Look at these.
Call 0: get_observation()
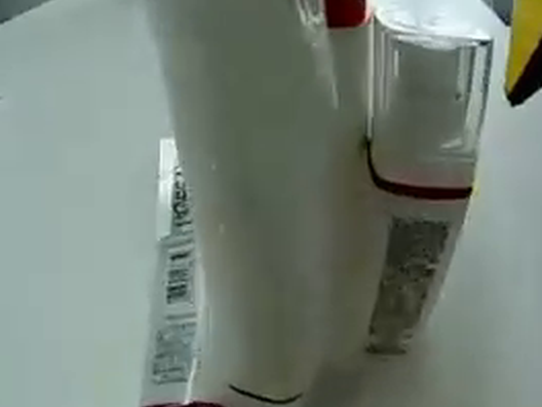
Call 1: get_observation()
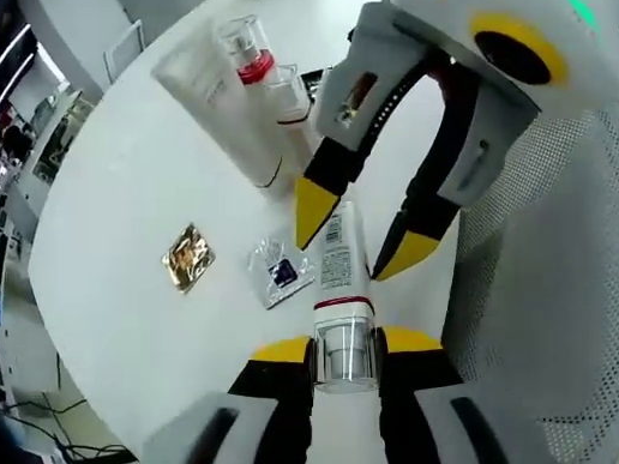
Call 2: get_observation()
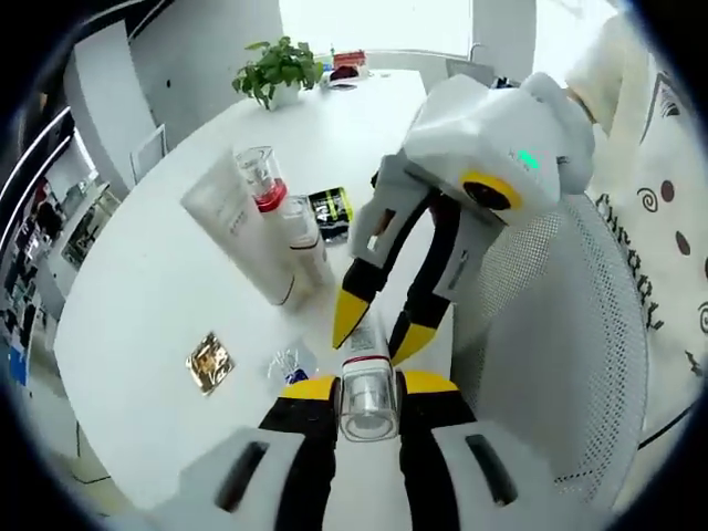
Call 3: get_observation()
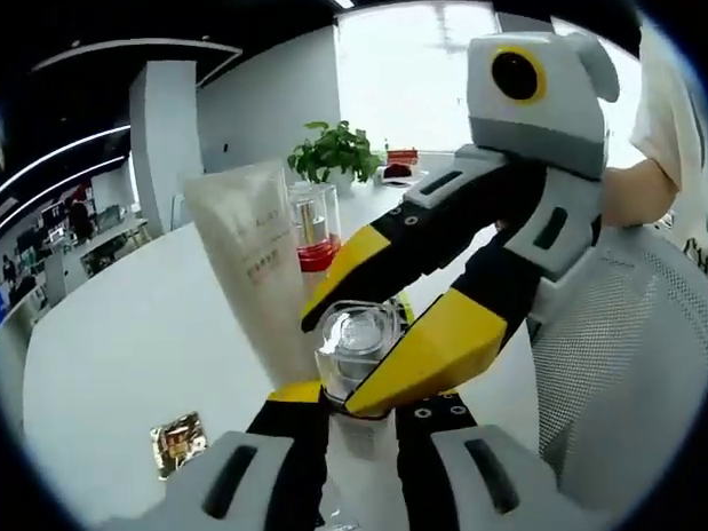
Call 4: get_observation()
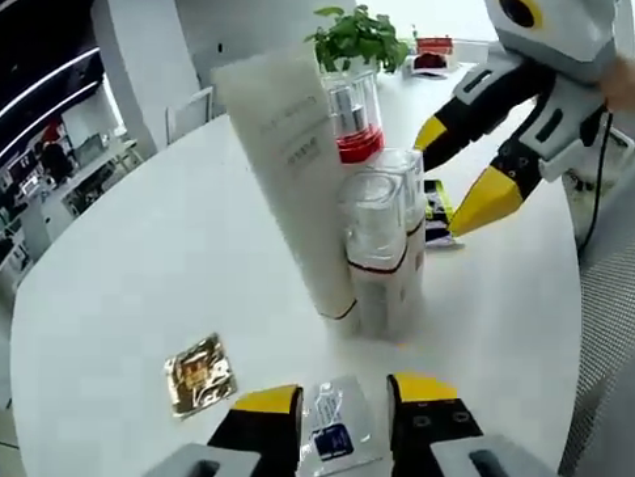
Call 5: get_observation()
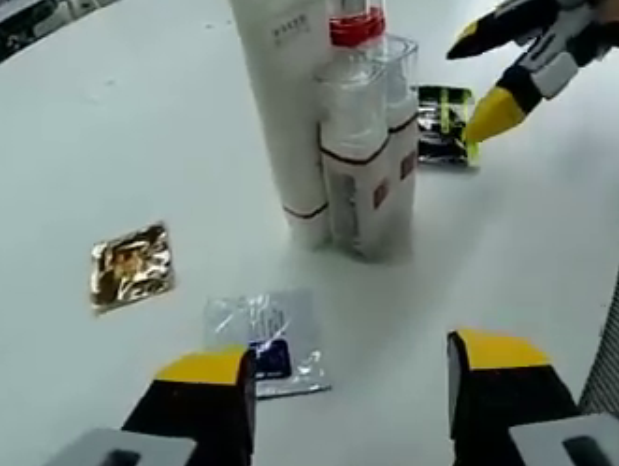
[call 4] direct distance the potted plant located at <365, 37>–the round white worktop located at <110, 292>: 37 in
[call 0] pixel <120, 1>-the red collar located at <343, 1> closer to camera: The red collar located at <343, 1>
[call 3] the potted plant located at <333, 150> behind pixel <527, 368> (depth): 26 in
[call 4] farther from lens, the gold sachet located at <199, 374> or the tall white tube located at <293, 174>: The gold sachet
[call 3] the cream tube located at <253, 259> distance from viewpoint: 4 in
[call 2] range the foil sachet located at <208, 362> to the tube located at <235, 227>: 8 in
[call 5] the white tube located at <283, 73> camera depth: 6 in
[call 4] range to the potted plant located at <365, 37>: 28 in
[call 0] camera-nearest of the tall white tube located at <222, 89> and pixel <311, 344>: The tall white tube located at <222, 89>
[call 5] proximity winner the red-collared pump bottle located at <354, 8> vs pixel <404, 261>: The red-collared pump bottle located at <354, 8>
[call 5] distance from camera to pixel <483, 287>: 9 in
